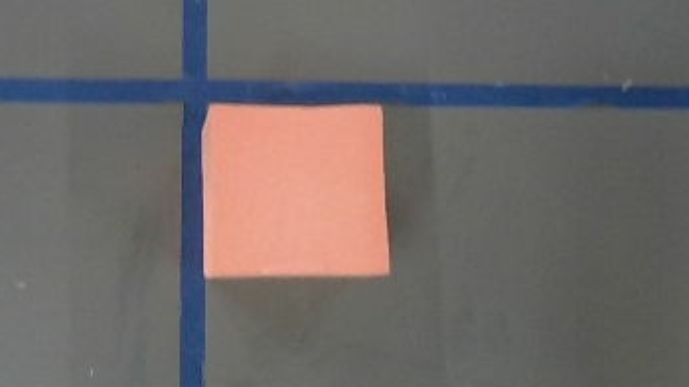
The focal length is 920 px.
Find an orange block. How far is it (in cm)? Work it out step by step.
Location: (293, 172)
Opposite edges: (204, 191), (383, 191)
Apparent size = 383 − 204 = 179 px
Physical size ≈ 6.4 cm
Depth = focal length × physical size ÷ apparent size = 920 × 6.4 ÷ 179 = 32.9 cm
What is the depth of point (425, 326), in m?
0.380
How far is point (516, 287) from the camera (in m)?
0.385
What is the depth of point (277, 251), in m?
0.325
